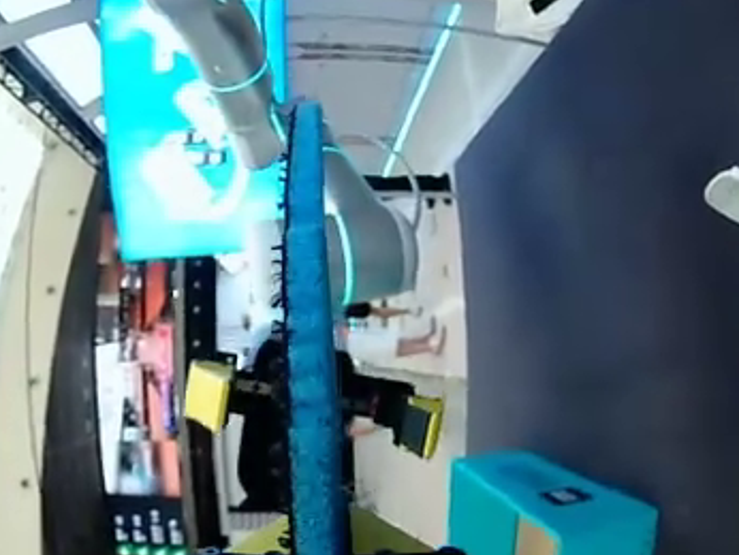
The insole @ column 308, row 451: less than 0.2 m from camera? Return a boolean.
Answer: True
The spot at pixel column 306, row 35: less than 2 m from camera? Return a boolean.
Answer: False
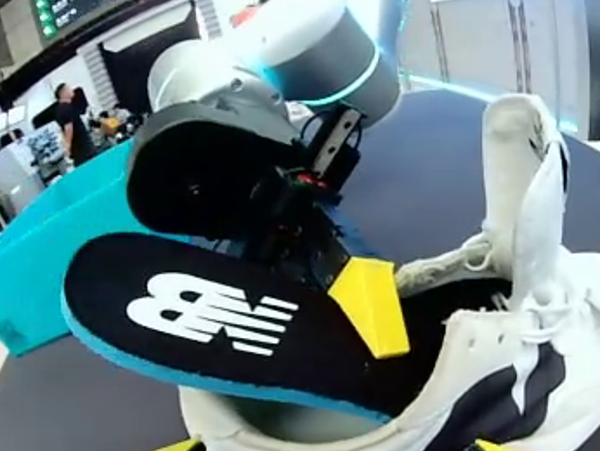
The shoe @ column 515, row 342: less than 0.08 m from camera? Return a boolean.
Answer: False
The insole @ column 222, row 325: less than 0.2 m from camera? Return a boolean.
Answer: True
